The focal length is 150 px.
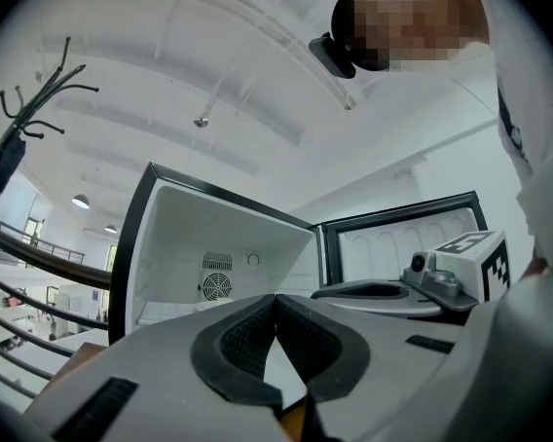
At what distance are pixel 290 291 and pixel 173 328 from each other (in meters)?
0.414

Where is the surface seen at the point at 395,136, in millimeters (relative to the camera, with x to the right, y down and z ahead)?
(2015, -1440, 1903)

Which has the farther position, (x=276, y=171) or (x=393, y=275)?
(x=276, y=171)

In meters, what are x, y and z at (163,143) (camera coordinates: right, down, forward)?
(-2.767, -1.922, 2.842)

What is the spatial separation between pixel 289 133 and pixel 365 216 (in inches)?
151.15

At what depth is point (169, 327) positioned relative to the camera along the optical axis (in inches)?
2.10

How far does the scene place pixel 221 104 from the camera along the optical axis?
250.9cm

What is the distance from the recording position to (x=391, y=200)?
9.148ft

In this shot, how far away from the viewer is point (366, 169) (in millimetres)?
2306

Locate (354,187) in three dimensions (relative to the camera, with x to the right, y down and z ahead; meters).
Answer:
(1.509, -0.654, 2.617)

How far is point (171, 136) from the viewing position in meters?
2.774

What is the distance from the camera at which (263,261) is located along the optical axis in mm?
529

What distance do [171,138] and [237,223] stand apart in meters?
3.983

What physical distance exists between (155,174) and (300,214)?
3.458 metres

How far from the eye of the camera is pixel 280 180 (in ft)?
12.979

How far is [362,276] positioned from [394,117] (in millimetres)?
3206

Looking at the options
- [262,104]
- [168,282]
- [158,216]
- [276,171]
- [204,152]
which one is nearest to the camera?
[158,216]

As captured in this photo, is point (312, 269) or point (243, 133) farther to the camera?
point (243, 133)

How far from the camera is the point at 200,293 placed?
36.0 cm

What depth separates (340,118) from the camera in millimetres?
2897

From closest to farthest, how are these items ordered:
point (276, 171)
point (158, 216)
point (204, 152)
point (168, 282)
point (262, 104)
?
point (158, 216), point (168, 282), point (262, 104), point (204, 152), point (276, 171)

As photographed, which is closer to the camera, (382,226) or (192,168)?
(382,226)

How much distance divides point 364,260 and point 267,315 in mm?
340
